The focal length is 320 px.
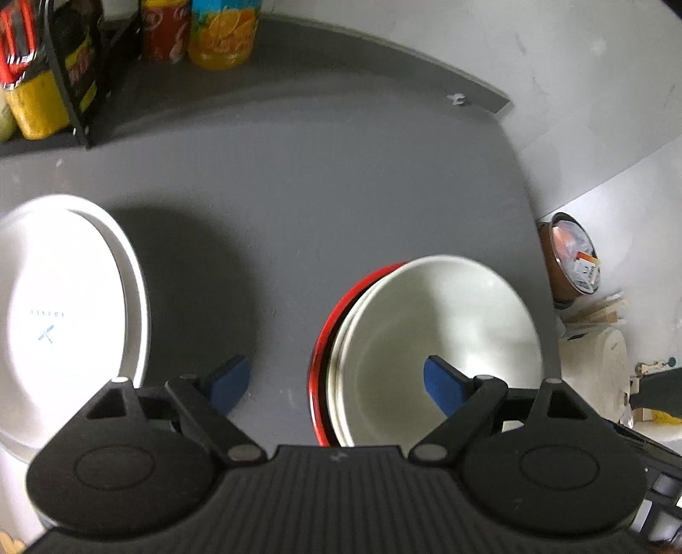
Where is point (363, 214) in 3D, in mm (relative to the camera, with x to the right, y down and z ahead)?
(24, -68, 301)

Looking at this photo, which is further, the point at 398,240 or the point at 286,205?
the point at 398,240

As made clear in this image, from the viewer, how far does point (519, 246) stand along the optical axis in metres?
0.377

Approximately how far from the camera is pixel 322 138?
12.25 inches

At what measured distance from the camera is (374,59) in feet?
1.192

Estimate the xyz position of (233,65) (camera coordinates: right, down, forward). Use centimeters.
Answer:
(-12.3, -25.8, 29.5)

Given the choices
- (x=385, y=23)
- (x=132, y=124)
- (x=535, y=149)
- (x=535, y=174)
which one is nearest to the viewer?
(x=132, y=124)

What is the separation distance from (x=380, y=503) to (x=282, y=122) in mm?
335

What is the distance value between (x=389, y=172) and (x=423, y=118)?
0.131m

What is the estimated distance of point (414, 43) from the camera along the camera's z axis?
0.348 m

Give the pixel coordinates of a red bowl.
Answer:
(341,298)

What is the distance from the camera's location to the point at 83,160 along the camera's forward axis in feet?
0.713

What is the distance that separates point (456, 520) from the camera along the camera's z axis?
0.132ft

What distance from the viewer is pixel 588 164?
59.1 cm

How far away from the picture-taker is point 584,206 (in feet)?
2.417

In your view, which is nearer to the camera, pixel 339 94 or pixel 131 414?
pixel 131 414

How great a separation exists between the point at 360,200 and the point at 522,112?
0.434 metres

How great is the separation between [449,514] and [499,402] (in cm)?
4.9

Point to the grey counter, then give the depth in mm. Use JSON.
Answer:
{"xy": [298, 191], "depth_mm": 284}
